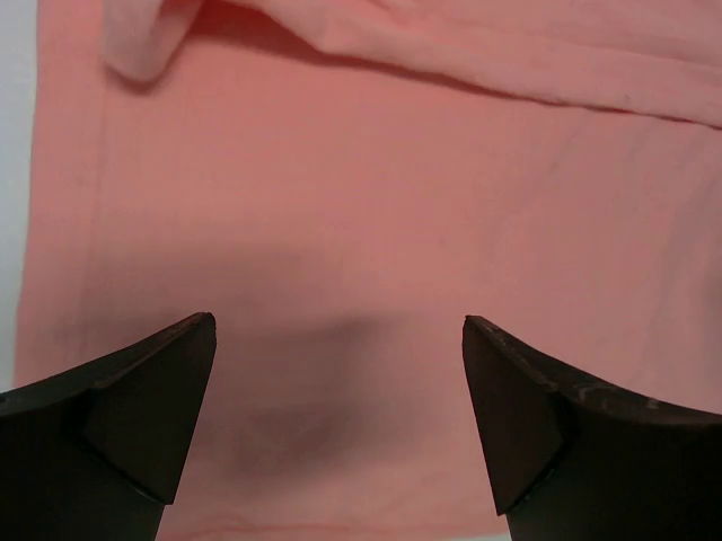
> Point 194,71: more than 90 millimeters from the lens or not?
yes
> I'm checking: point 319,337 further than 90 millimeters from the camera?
yes
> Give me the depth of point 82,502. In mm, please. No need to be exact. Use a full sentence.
Point 82,502 lies at roughly 79 millimeters from the camera.
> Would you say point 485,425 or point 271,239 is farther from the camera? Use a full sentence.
Between point 271,239 and point 485,425, the one that lies farther from the camera is point 271,239.
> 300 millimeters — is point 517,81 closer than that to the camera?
yes
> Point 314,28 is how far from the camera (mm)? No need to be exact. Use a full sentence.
Measured from the camera, point 314,28 is 185 millimeters away.
